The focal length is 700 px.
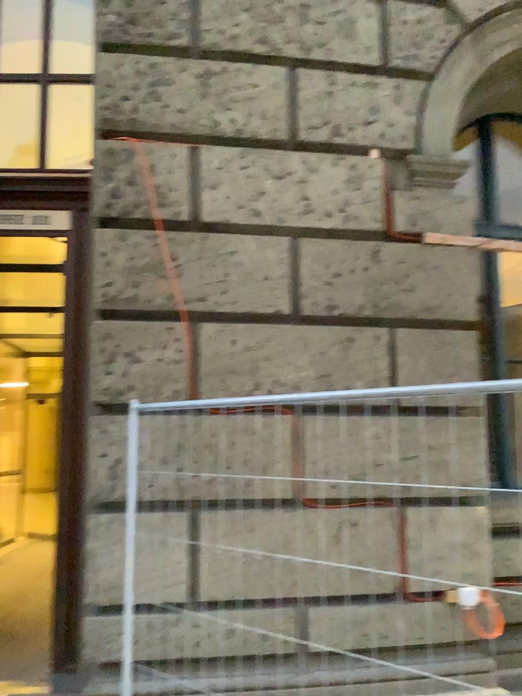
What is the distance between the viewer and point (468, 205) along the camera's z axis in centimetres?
416

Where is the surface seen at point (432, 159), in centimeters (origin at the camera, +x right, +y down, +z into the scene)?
(102, -113, 422)

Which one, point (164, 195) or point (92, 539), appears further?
point (92, 539)

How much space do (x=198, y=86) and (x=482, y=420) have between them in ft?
8.13

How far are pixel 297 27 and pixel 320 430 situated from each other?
2.38 m

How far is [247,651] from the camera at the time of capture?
356cm

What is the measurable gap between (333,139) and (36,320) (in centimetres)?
225

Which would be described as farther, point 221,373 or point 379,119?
point 379,119

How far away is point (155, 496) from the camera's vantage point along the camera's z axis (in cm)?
367

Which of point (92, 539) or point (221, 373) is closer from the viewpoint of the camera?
point (221, 373)

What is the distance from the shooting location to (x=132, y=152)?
12.8 feet

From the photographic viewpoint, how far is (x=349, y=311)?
4.00 metres

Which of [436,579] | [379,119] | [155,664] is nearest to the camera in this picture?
[155,664]

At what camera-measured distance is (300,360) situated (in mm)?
3898

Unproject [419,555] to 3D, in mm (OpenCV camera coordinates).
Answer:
(865, 1134, 3846)

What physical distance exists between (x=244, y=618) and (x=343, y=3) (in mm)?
3561

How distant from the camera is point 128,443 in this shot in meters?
3.26

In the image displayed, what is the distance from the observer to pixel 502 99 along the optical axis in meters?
4.82

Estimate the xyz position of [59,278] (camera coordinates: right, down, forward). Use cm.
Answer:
(-129, -45, 449)

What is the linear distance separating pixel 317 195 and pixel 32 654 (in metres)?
3.43

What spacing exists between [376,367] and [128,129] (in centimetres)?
192

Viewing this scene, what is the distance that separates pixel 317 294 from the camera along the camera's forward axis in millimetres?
3986

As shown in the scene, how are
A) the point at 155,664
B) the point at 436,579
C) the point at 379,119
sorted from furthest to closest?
1. the point at 379,119
2. the point at 436,579
3. the point at 155,664
